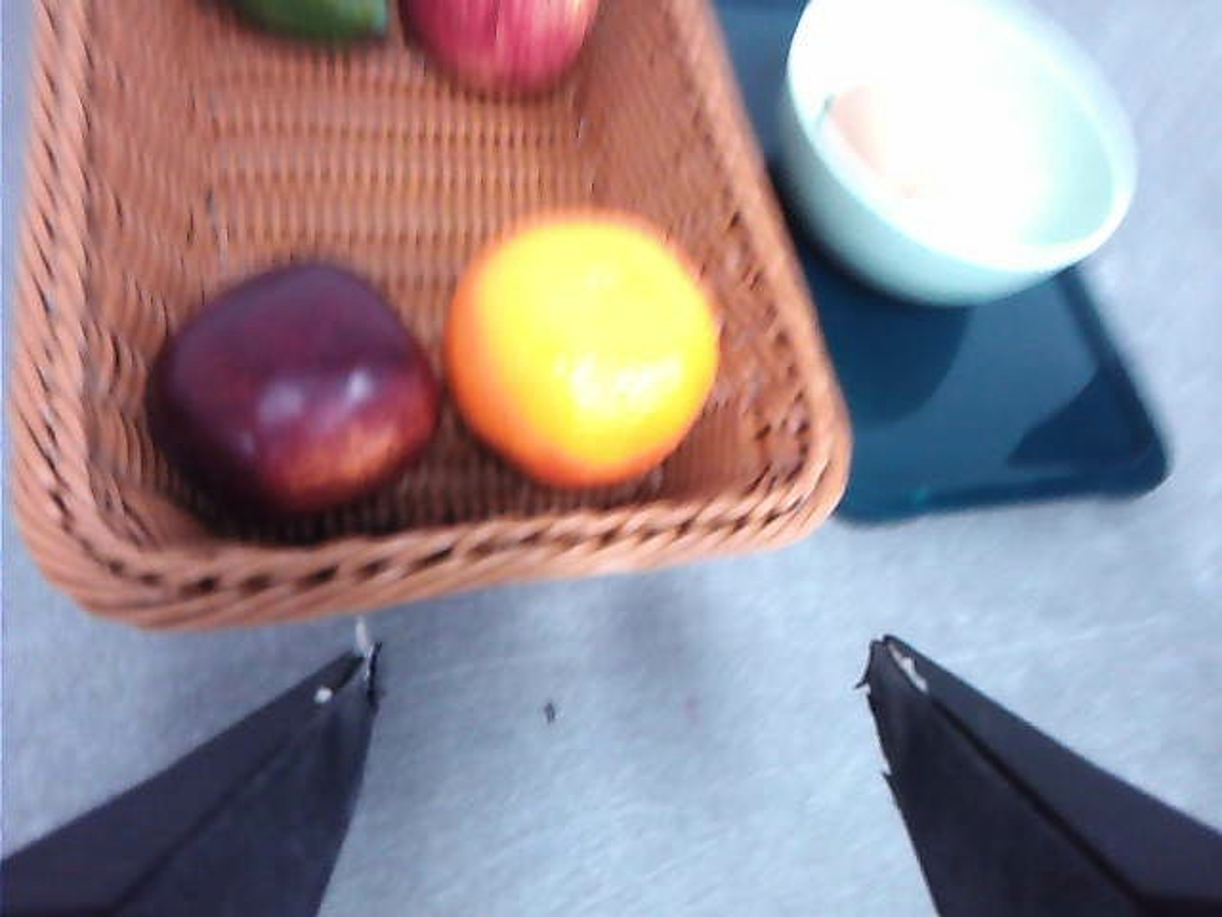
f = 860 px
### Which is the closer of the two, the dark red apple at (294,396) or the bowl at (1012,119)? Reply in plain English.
I'd say the dark red apple.

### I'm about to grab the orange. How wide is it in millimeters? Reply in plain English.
Around 73 mm, I'd say.

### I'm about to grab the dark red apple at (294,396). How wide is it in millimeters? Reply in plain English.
Looks like 59 mm.

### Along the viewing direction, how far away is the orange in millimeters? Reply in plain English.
Its depth is about 222 mm.

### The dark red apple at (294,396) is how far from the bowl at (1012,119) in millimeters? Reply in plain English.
Best guess: 326 mm.

